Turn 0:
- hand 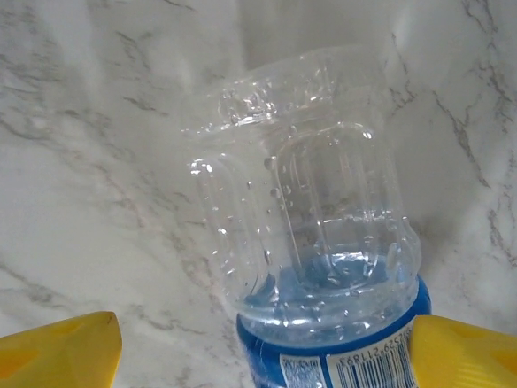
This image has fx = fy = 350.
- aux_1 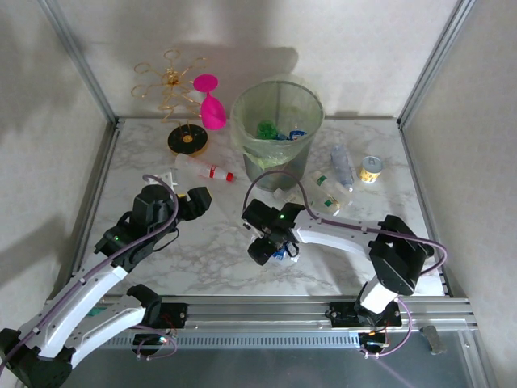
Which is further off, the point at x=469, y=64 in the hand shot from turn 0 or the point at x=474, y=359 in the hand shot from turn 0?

point at x=469, y=64 in the hand shot from turn 0

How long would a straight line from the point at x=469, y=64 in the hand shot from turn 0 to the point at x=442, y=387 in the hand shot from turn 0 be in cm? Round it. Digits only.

12

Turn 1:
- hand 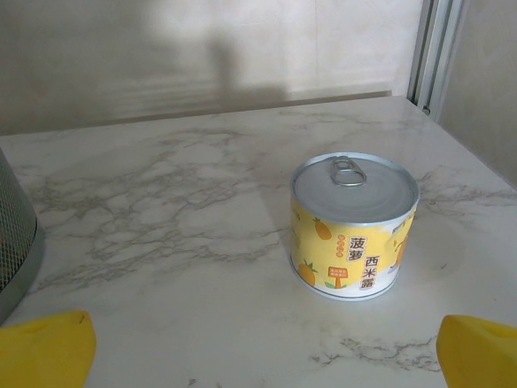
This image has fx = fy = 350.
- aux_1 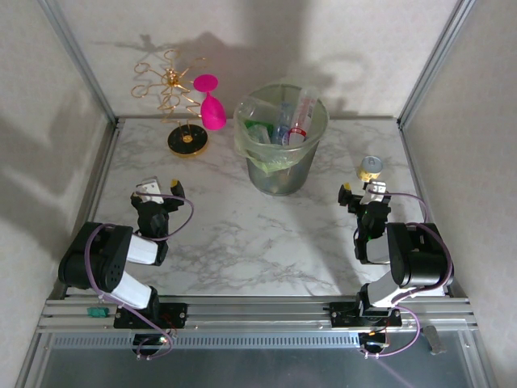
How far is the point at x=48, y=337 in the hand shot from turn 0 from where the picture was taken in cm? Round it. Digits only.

8

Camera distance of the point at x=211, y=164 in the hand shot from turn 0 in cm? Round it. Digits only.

14

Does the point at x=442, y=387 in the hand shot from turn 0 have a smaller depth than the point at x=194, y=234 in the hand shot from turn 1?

yes

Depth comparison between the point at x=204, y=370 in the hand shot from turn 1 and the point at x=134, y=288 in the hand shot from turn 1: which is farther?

point at x=134, y=288 in the hand shot from turn 1

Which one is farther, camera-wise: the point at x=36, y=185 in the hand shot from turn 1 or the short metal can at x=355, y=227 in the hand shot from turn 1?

point at x=36, y=185 in the hand shot from turn 1

